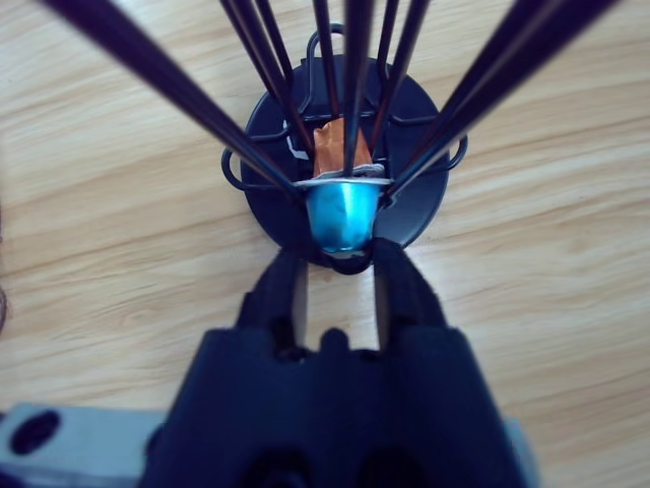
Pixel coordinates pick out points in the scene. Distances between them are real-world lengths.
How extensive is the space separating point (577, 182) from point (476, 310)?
0.291 feet

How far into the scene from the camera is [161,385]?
0.584ft

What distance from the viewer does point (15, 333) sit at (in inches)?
7.01

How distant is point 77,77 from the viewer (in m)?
0.166

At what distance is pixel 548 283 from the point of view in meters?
0.169

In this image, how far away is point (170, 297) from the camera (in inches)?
6.85

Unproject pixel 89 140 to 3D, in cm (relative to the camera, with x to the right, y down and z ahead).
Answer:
(-13.8, -6.7, 16.8)

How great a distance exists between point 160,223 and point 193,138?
51 mm

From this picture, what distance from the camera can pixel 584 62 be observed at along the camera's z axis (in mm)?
159

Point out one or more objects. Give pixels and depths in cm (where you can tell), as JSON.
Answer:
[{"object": "black wire capsule rack", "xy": [405, 214]}, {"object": "blue capsule", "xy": [342, 214]}, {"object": "orange capsule", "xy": [330, 147], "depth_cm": 12.0}]

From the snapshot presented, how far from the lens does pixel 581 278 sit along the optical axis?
0.168 metres

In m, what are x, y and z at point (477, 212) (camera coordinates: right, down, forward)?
(0.080, -0.025, 0.167)

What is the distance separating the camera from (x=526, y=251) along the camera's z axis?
0.168 meters

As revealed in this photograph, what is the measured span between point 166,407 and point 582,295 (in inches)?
9.83

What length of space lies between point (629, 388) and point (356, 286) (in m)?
0.172
